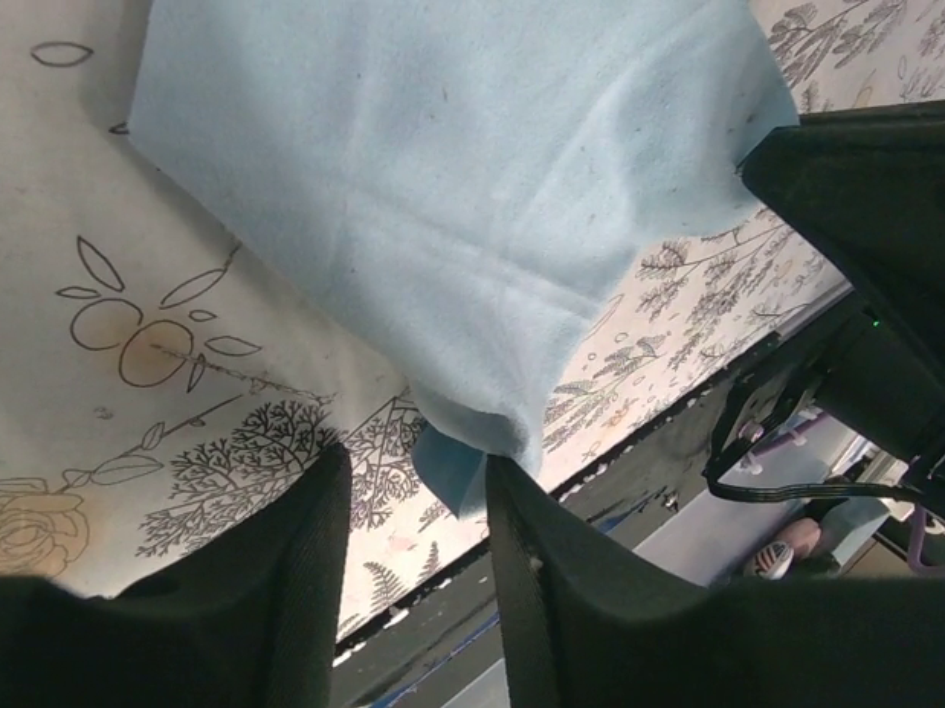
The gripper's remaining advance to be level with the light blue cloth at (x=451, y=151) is 20 mm.
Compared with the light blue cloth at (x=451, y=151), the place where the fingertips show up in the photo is lower.
